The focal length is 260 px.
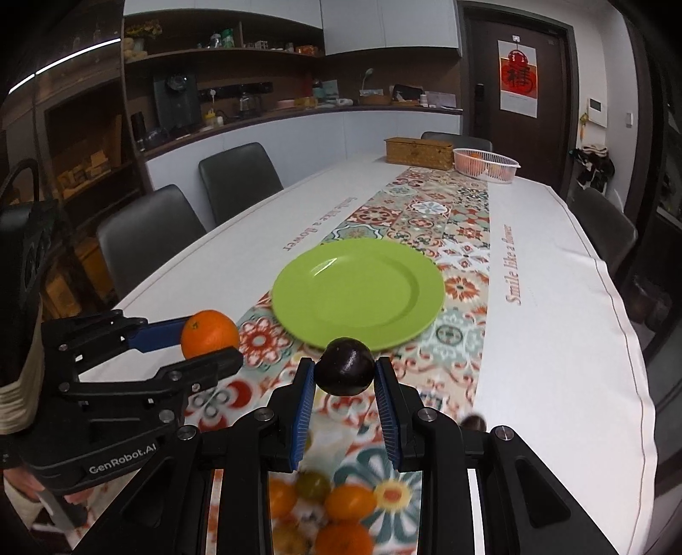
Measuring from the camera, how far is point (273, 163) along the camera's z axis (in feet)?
4.225

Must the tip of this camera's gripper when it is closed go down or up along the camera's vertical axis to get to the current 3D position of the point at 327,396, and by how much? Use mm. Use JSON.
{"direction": "down", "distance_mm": 62}

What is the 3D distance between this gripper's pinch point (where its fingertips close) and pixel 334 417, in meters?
0.119

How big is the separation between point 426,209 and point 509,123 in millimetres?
1962

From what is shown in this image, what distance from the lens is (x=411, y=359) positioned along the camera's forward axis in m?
0.263

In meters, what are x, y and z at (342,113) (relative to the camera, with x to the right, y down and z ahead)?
(-0.017, -1.398, 1.701)

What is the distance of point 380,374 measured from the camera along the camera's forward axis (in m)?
0.105

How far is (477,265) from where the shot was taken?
38.1 centimetres

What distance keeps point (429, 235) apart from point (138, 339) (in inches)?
18.25

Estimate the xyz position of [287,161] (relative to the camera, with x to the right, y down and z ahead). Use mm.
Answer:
(-334, -772, 1375)

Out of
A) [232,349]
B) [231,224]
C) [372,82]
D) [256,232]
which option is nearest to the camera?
[232,349]

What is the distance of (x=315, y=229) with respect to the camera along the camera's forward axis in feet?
1.674

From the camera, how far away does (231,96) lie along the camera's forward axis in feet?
4.075

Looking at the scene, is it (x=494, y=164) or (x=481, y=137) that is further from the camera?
(x=481, y=137)

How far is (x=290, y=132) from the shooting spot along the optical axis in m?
1.319

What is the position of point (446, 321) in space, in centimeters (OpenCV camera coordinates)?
(12.2, 3.3, 29.8)

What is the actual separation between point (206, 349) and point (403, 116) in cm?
201.5

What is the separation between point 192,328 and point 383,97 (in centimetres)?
217.6

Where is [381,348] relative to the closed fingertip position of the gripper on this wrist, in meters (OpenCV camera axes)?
(0.034, 0.017, 0.125)

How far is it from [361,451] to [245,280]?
0.307m

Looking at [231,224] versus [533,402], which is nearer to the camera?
[533,402]

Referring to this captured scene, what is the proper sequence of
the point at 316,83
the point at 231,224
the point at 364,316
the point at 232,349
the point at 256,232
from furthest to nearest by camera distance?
the point at 316,83 > the point at 231,224 > the point at 256,232 > the point at 364,316 > the point at 232,349

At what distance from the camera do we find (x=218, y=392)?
9.57 inches

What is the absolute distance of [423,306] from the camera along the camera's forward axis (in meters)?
0.299

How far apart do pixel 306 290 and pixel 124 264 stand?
745 mm

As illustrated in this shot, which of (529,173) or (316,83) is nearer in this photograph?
(529,173)

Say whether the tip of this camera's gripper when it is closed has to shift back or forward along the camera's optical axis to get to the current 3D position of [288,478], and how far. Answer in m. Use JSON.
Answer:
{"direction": "forward", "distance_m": 0.046}
